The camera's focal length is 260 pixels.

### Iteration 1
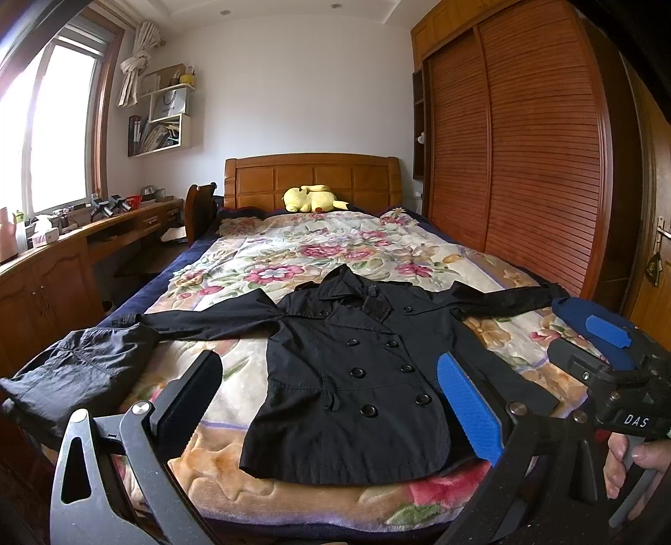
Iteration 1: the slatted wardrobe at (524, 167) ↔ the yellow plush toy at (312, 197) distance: 1357 millimeters.

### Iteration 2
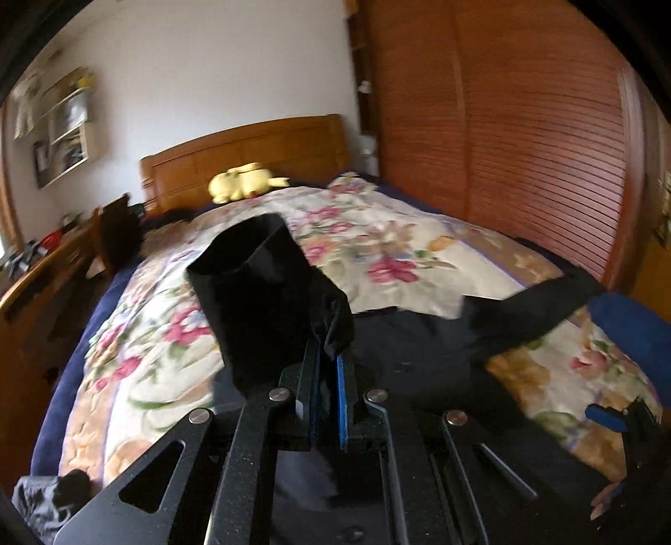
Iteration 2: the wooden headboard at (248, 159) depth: 1454 millimeters.

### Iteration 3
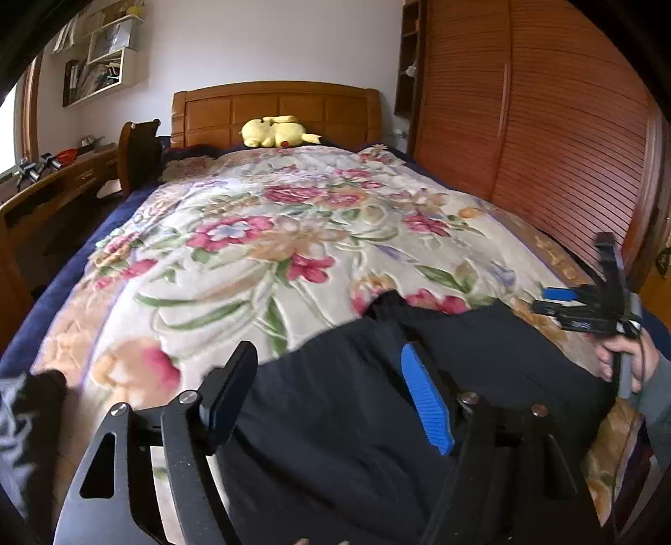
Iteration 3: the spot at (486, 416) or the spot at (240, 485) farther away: The spot at (240, 485).
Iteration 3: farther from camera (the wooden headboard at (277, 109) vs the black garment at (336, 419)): The wooden headboard.
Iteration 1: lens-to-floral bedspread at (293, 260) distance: 1030 millimeters.
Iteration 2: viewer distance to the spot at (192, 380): 414 millimeters.
